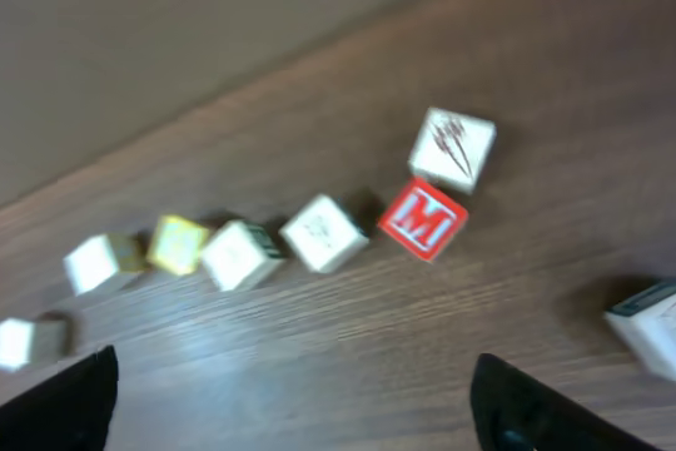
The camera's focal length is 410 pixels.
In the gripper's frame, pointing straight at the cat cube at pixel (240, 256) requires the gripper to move down.
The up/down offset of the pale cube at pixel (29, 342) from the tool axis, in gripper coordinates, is 11.7 cm down.
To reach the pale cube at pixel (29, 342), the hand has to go left.
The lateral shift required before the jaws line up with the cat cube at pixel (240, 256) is 3.0 cm to the left.
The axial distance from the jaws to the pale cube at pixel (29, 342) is 14.3 cm.
